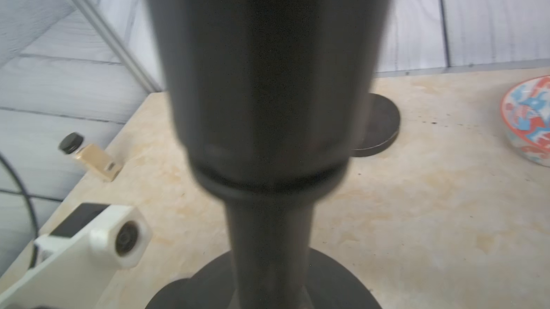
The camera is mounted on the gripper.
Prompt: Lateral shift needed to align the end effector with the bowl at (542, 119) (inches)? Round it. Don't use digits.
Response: Right by thirteen inches

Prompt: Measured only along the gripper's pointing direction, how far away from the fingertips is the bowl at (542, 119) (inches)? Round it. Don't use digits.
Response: Nine inches

